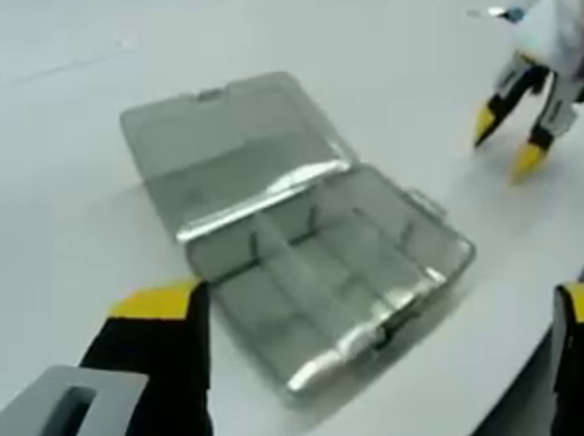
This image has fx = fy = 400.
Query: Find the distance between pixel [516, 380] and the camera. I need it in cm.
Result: about 25.0cm
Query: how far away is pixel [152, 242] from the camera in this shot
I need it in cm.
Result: about 30.4cm
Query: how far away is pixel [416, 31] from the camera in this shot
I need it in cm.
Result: about 68.6cm
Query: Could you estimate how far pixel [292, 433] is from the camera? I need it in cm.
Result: about 21.8cm
